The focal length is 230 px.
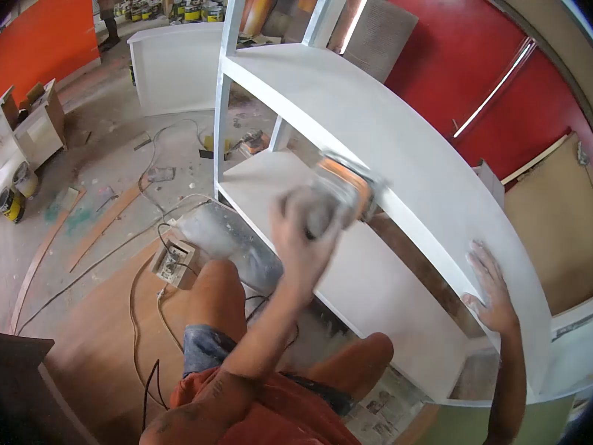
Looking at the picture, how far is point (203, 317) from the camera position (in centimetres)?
49.9

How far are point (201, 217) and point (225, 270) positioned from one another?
1.141 ft

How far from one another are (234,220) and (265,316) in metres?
0.599

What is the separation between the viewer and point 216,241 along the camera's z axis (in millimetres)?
840

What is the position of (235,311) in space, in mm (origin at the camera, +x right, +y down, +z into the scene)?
(-161, 235, 554)

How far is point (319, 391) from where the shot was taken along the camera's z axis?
459 millimetres

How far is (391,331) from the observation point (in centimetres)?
81.1

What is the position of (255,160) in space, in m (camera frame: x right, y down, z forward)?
(-0.163, -0.247, 0.881)

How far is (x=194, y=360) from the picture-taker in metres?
0.415

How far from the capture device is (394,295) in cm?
83.9

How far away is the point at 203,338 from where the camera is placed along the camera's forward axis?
0.443 metres

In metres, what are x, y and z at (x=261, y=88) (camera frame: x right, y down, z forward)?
(-0.063, -0.243, 0.358)

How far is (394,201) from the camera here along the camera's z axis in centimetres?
32.0

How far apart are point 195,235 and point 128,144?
76.0 cm

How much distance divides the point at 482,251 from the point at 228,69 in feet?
1.998

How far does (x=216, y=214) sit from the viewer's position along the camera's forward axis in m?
0.884

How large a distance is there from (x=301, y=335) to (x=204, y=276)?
429 mm

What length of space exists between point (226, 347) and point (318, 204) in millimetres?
415
